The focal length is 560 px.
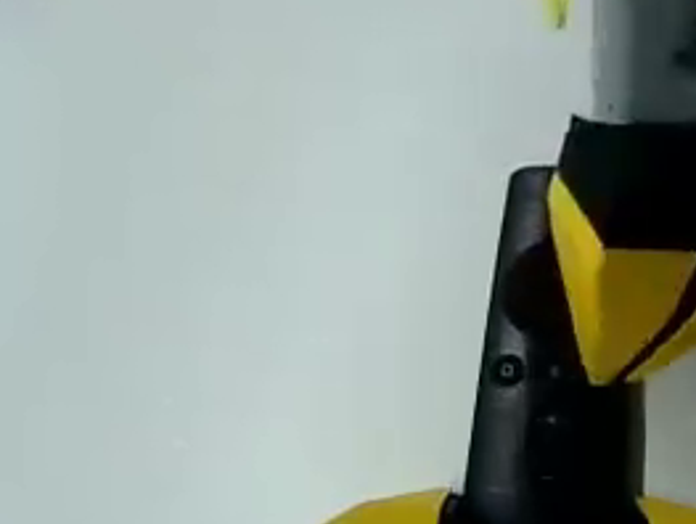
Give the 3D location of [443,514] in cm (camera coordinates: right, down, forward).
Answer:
(1.5, 4.7, 9.7)

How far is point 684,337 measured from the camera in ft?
0.33

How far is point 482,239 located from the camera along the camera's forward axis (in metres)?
0.17

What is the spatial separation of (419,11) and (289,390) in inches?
7.19

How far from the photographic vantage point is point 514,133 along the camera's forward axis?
18.8 centimetres

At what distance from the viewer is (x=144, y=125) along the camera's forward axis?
0.817ft

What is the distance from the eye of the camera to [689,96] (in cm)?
6.6

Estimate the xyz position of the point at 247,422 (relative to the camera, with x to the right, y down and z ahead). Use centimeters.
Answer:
(-3.1, 4.5, 15.7)

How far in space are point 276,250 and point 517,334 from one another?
3.41 inches

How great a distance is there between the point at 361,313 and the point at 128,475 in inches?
3.61

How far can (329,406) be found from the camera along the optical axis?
6.01 inches

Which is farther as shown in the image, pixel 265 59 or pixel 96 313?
pixel 265 59

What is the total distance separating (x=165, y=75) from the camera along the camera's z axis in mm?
269

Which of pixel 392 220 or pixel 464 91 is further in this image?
pixel 464 91

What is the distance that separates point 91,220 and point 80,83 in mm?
121

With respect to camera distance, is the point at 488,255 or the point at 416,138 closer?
the point at 488,255

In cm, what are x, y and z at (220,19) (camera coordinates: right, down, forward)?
(-7.9, -12.8, 28.8)

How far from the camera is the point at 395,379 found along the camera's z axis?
0.15 metres

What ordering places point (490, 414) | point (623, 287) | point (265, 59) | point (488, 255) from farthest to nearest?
point (265, 59), point (488, 255), point (490, 414), point (623, 287)

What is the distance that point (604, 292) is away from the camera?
0.295 feet

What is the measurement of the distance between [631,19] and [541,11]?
194mm

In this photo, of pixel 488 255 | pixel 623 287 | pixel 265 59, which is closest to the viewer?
pixel 623 287

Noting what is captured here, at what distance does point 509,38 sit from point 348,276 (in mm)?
128
